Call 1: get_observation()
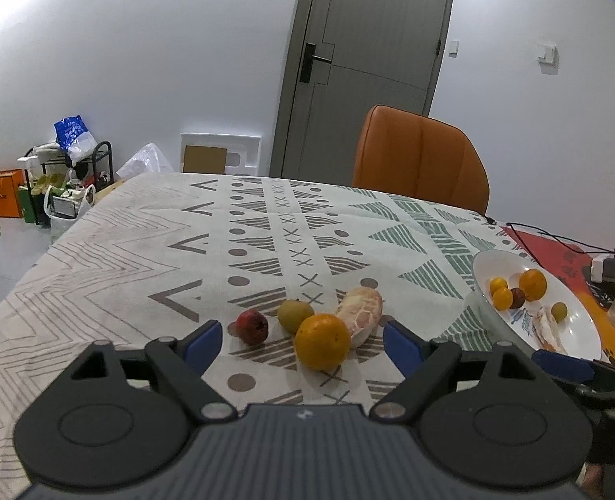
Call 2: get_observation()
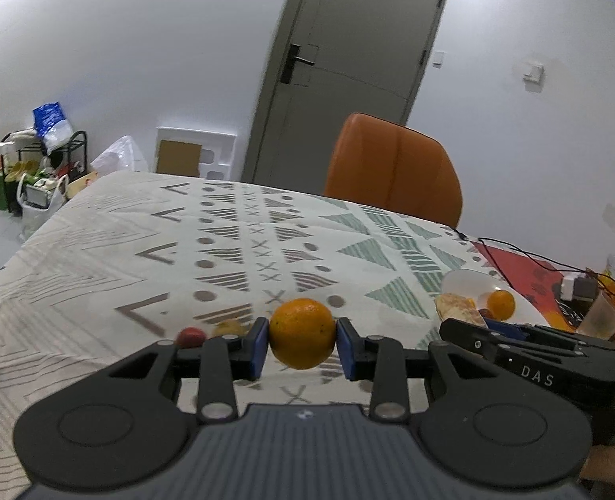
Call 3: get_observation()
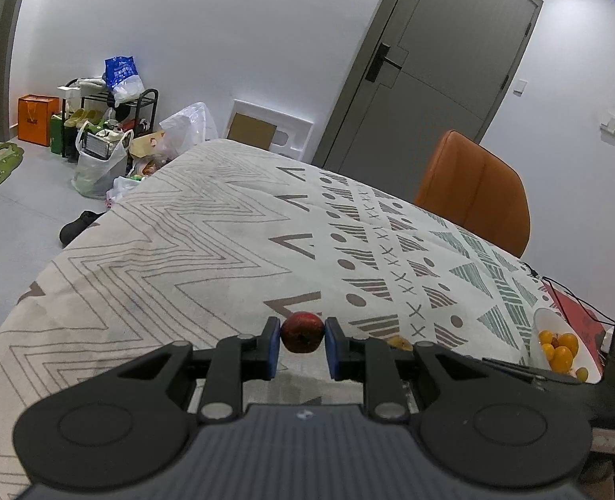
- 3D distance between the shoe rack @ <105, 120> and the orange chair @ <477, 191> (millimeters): 1774
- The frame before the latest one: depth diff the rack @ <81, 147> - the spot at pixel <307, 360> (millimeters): 1146
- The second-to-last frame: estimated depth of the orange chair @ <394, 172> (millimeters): 804
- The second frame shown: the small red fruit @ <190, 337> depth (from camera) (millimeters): 184
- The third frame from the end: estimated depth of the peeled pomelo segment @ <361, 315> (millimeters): 223
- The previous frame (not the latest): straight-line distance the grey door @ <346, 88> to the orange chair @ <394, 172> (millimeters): 960
